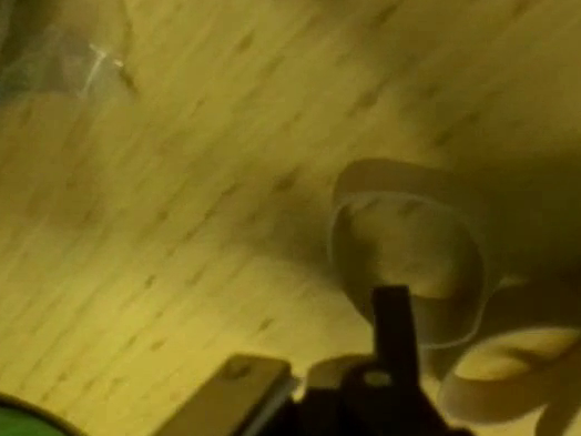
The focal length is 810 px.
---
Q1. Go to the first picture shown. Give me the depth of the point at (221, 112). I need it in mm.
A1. 163

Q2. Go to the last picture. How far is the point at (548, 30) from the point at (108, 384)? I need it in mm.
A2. 176

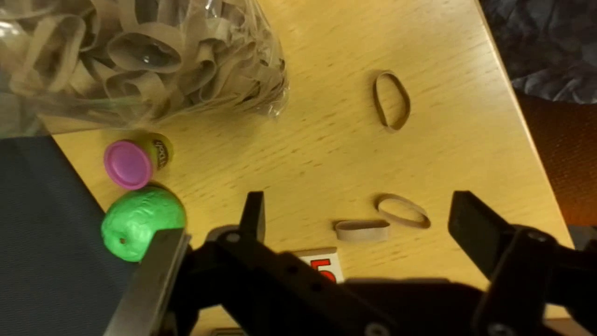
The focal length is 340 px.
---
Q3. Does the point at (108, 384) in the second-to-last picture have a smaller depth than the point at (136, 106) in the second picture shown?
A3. No.

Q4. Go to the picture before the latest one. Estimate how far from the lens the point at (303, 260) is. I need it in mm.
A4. 187

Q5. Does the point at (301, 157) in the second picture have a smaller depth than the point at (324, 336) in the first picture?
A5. No.

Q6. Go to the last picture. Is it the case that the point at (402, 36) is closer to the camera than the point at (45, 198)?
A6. Yes.

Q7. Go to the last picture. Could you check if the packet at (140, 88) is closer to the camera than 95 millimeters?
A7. No.

